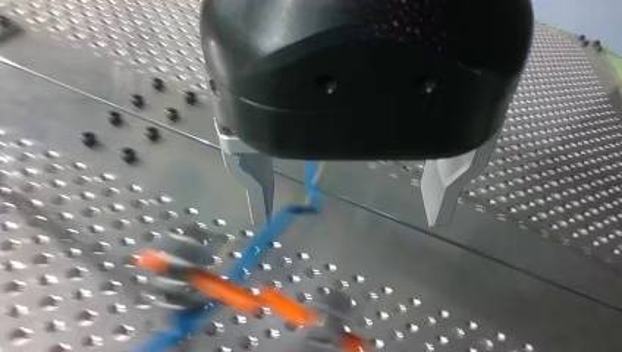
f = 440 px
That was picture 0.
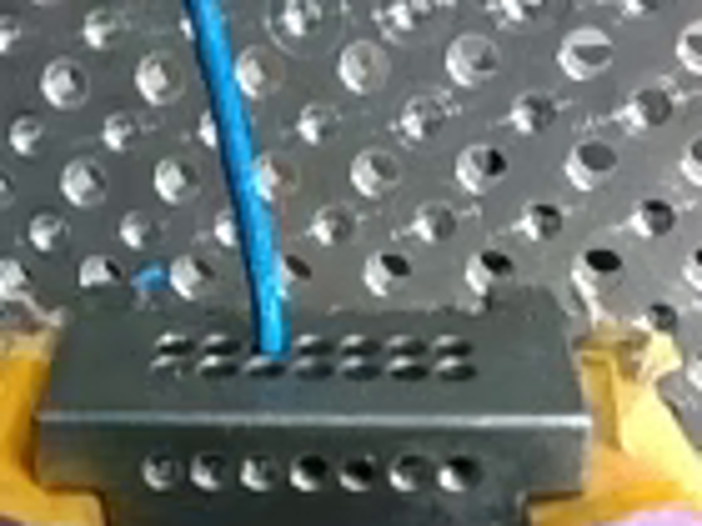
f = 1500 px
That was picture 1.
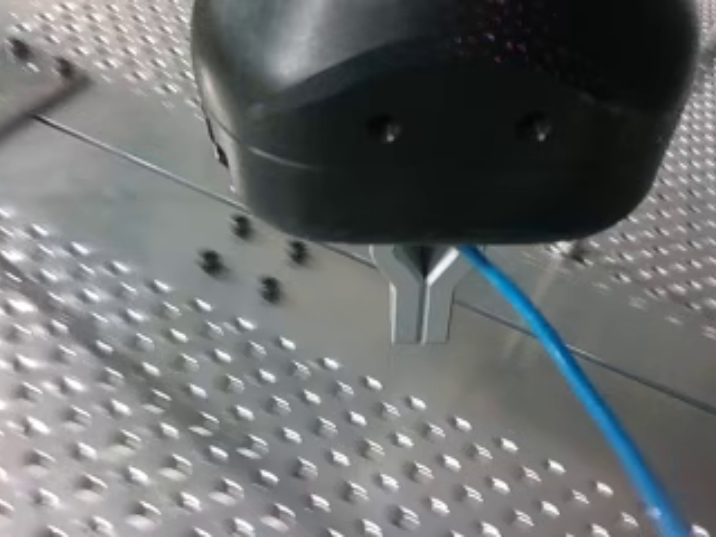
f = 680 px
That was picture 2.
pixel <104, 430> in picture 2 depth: 24.4 cm
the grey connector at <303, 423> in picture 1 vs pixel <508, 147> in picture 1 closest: the grey connector at <303, 423> in picture 1
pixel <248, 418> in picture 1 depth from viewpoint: 11.5 cm
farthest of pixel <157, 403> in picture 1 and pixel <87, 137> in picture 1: pixel <87, 137> in picture 1
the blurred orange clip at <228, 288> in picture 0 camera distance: 26.0 cm
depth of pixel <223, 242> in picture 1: 29.5 cm
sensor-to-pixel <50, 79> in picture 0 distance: 35.0 cm
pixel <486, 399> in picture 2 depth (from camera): 29.2 cm
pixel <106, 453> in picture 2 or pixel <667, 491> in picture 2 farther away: pixel <667, 491> in picture 2
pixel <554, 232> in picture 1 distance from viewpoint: 27.9 cm
